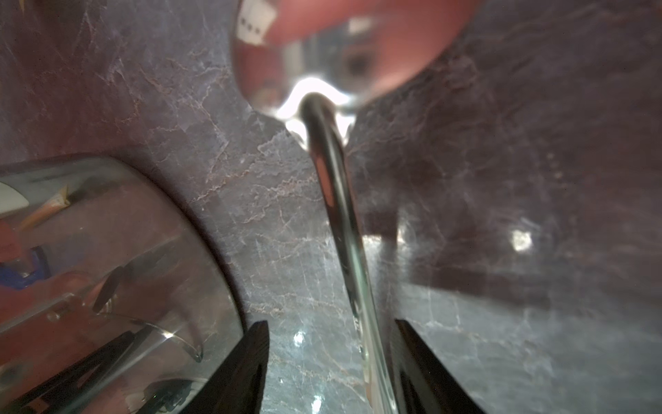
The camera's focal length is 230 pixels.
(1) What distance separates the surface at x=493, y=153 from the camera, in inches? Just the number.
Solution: 3.1
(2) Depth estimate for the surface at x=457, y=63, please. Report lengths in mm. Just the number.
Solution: 76
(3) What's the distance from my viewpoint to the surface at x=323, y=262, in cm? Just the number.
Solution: 12.9
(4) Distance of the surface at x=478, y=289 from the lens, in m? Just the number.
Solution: 0.098
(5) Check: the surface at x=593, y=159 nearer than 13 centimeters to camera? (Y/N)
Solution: Y.
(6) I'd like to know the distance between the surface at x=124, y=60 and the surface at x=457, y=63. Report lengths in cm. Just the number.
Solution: 18.3
